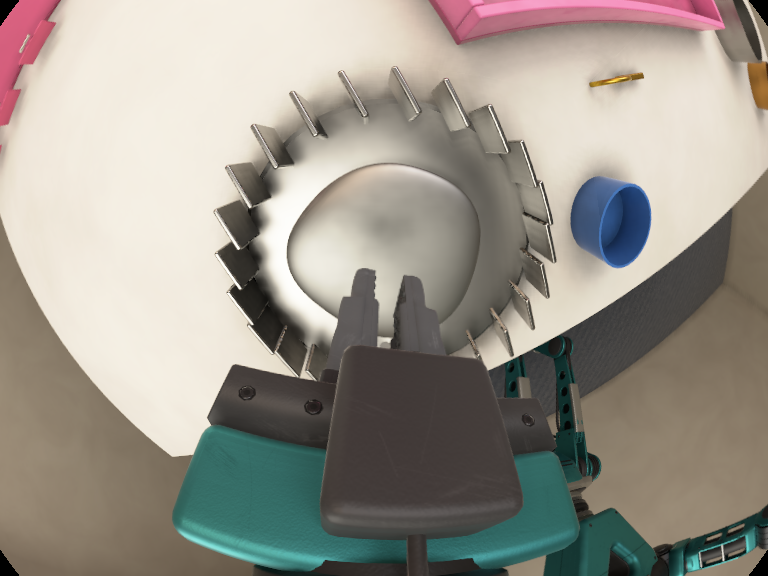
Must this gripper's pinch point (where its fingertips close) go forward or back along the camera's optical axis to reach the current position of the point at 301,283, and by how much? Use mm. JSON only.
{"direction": "forward", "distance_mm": 80}

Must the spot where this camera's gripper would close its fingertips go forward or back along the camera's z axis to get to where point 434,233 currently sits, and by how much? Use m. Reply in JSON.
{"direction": "forward", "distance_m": 0.063}

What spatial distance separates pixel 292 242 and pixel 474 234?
153 mm

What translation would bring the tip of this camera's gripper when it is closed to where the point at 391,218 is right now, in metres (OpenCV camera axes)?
(0.005, -0.057, 0.056)

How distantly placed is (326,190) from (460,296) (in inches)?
5.97

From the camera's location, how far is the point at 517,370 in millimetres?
599

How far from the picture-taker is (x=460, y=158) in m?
0.21

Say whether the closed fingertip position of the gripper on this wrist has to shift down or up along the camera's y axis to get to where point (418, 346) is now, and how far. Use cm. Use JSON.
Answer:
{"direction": "down", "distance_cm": 1.9}

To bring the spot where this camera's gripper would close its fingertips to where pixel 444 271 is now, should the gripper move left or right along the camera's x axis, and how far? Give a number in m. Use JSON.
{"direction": "right", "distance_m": 0.051}

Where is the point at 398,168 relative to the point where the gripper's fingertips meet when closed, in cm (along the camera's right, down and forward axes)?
(1.0, -9.5, 4.4)

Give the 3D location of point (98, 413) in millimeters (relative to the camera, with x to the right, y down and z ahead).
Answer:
(-1691, 743, 909)

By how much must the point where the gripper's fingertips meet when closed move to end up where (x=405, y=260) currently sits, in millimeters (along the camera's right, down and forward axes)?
(17, -25, 71)

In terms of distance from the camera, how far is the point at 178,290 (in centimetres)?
26.6

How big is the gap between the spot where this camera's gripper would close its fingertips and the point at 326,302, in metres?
0.10

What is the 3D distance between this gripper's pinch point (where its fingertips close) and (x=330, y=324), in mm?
141

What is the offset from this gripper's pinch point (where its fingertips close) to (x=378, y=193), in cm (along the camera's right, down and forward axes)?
(-0.5, -7.5, 4.8)

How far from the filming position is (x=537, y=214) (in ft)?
0.70

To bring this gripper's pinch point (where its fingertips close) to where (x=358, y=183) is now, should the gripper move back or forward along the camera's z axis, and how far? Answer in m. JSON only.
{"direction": "forward", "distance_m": 0.047}

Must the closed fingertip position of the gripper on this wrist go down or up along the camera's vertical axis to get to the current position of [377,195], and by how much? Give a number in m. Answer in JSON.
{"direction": "up", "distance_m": 0.074}

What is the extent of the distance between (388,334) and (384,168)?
0.503 ft
